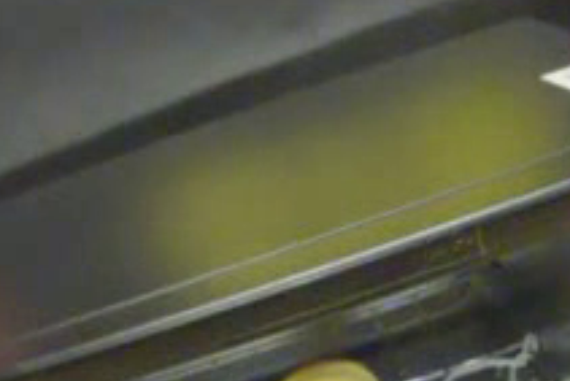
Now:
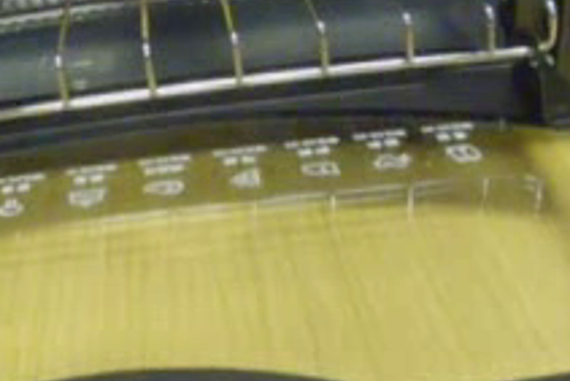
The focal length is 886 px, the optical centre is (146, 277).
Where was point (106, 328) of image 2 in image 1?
out of view
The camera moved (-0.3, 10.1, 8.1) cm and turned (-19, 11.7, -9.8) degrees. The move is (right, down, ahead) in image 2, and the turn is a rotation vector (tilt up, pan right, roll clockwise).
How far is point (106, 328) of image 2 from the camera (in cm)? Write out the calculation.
Same point in image 1: out of view, so can't triangulate
Depth ≈ 22.8 cm
